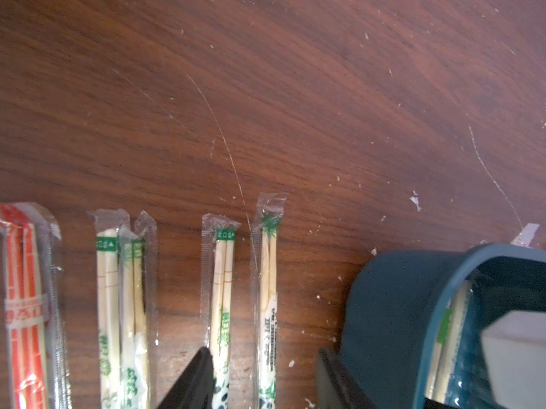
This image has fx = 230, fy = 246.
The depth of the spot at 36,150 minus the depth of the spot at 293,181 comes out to -5 cm.
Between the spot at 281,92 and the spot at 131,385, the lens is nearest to the spot at 131,385.
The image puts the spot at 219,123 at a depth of 13 cm.
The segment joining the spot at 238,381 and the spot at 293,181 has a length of 12 cm.
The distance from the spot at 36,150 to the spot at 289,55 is 14 cm.
